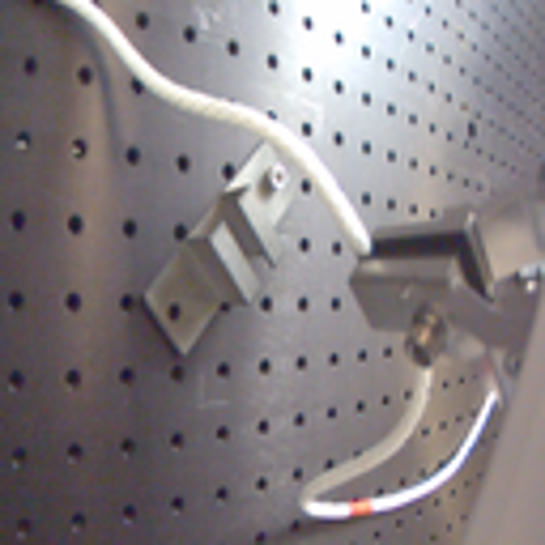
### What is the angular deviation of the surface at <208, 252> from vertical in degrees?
1

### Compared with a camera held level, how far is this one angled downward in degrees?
55

